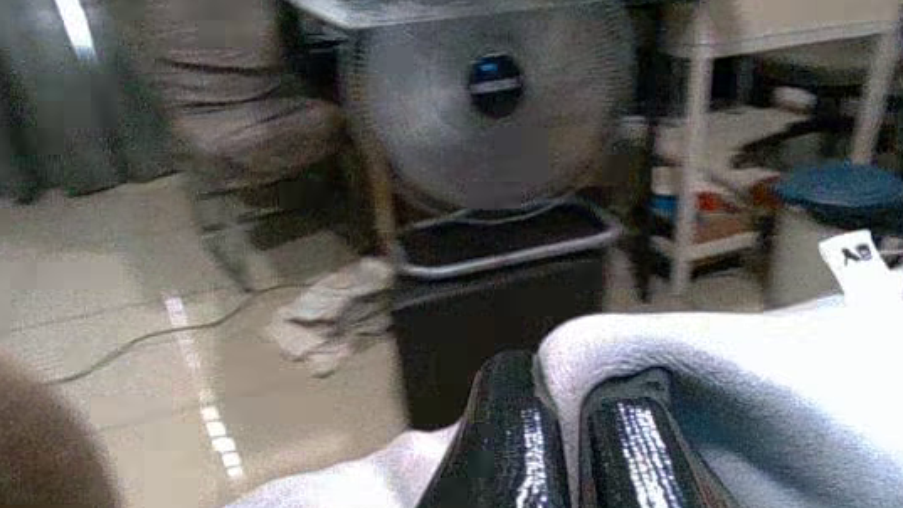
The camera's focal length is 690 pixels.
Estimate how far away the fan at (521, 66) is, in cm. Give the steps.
Actual size ≈ 43.4 cm
Endpoints: (347, 66), (633, 66)
Size in pixels = 633 - 347 = 286 px
Depth = focal length * actual size / size in pixels = 690 * 43.4 / 286 = 104.7 cm
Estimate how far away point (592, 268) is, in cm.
111.8
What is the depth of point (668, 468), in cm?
6.8
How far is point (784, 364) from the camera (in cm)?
9.3
